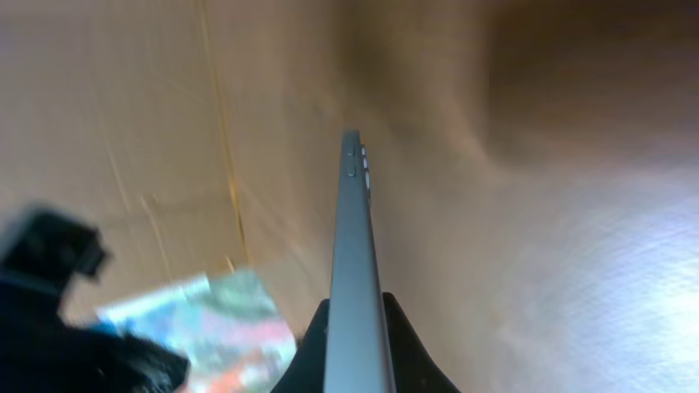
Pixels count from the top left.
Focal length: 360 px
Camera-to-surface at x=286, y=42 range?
372 millimeters.
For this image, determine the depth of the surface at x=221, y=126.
759 millimeters.
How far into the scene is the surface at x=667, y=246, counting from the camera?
126 millimeters.
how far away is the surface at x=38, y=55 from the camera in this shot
568 millimeters.
